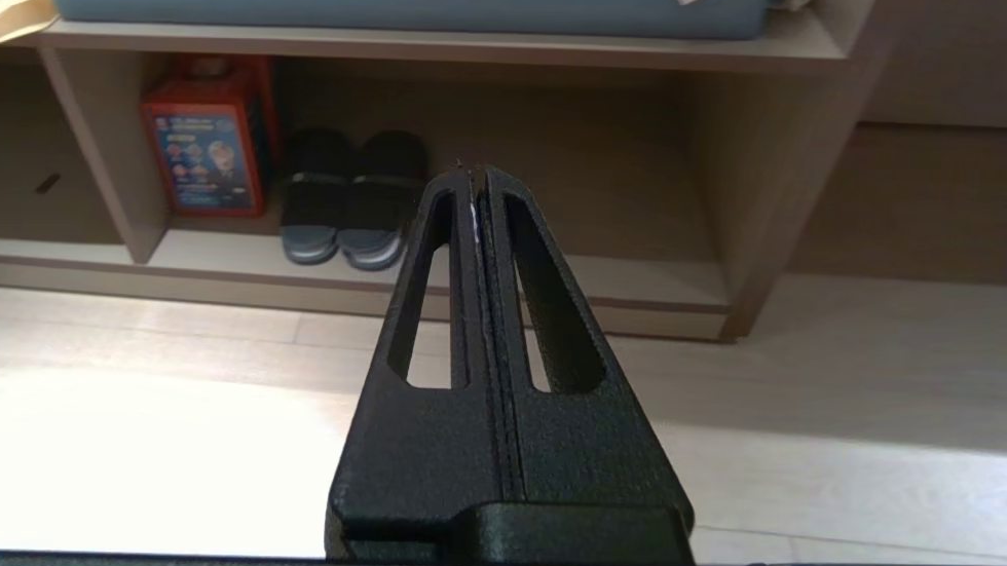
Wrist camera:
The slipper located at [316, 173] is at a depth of 0.993 meters.
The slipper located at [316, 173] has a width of 0.090 meters.
